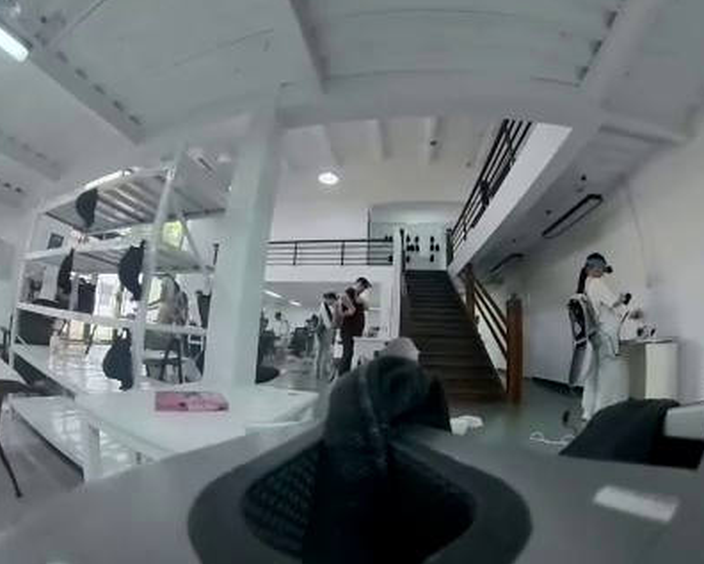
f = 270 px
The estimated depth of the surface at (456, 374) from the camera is 3.58 m.
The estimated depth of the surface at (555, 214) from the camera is 3.33 m.
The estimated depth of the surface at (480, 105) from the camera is 1.61 m.
